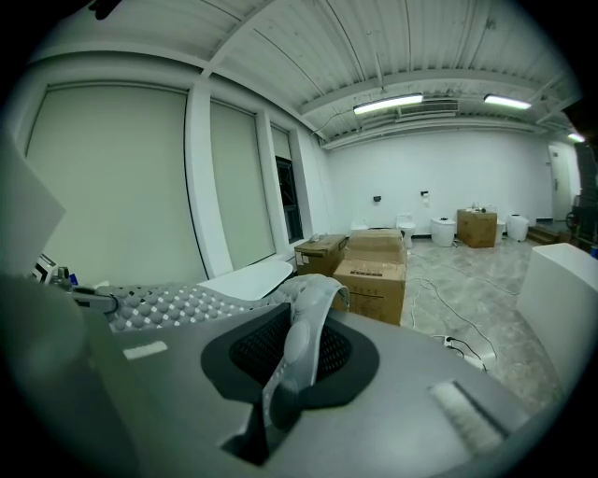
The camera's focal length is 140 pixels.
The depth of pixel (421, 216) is 240.5 cm.
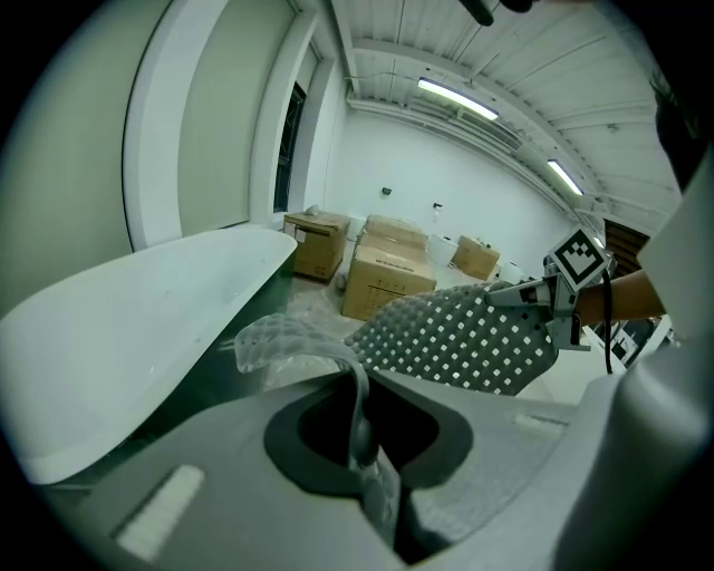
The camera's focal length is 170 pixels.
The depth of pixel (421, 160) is 253.8 cm.
